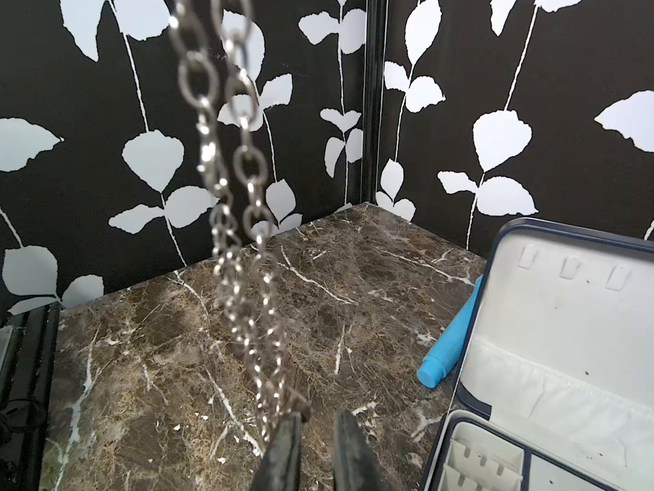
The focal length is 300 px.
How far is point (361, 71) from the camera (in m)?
0.695
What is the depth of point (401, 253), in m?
0.607
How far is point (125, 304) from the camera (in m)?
0.520
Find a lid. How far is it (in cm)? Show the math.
Pixel: (603, 350)
Opposite edges: (594, 473), (639, 239)
Apparent span = √((639 − 594)² + (473 − 239)²) = 238 px
True span ≈ 14.7 cm
Distance from the camera = focal length × true span ÷ apparent span = 300 × 14.7 ÷ 238 = 18.5 cm
